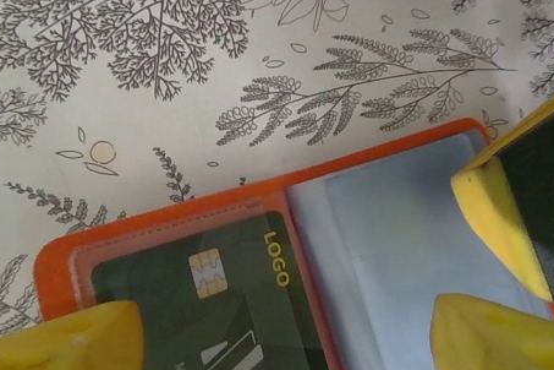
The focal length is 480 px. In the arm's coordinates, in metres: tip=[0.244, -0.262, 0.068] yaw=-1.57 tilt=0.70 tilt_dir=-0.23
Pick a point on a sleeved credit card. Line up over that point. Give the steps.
Sleeved credit card: pixel (237, 363)
Where the gripper would land: (260, 304)
Error right in the image ≈ -0.007 m
Error up in the image ≈ -0.014 m
Image right, in the arm's axes = (cos(yaw), sin(yaw)) = (cos(-1.57), sin(-1.57)) = (0.001, -1.000)
Image up, in the arm's axes = (-sin(yaw), cos(yaw)) = (1.000, 0.001)
Move = error right × image right + error up × image up = -0.007 × (0.001, -1.000) + (-0.014) × (1.000, 0.001) = (-0.014, 0.007) m
New position = tip + move = (0.244, -0.262) + (-0.014, 0.007) = (0.230, -0.255) m
Length of the move = √((-0.014)² + 0.007²) = 0.016 m
Already lined up (within 0.02 m)? 0.016 < 0.02, so yes
